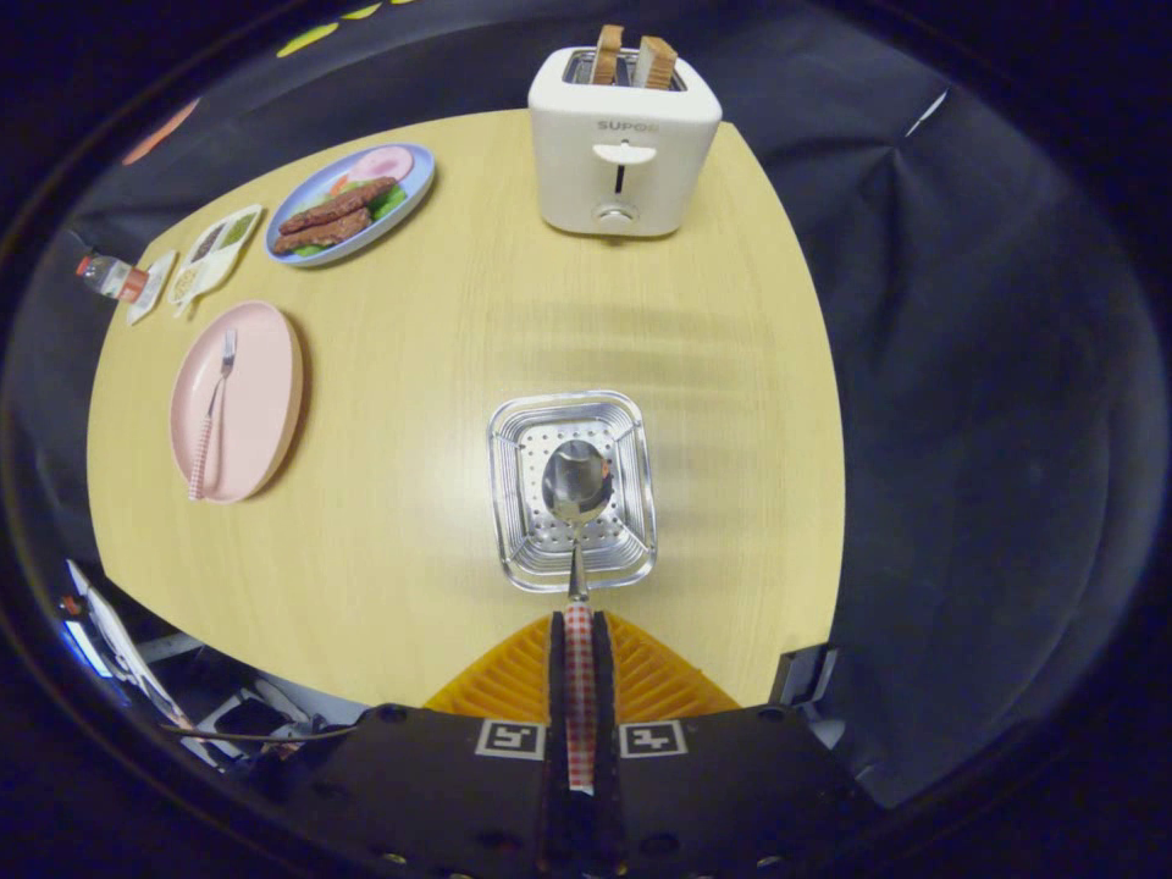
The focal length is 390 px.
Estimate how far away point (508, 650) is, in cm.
10.8
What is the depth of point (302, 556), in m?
0.262
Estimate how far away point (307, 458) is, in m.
0.271
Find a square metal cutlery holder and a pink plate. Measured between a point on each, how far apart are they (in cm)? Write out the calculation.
Square metal cutlery holder: pixel (630, 537), depth: about 27.7 cm
Pink plate: pixel (258, 391), depth: about 26.4 cm
Difference in the image plane: about 36.7 cm
Depth difference = 27.7 - 26.4 = 1.3 cm
Straight-line distance = sqrt(difference in the image plane^2 + depth difference^2) = sqrt(36.7^2 + 1.3^2) = 36.7 cm
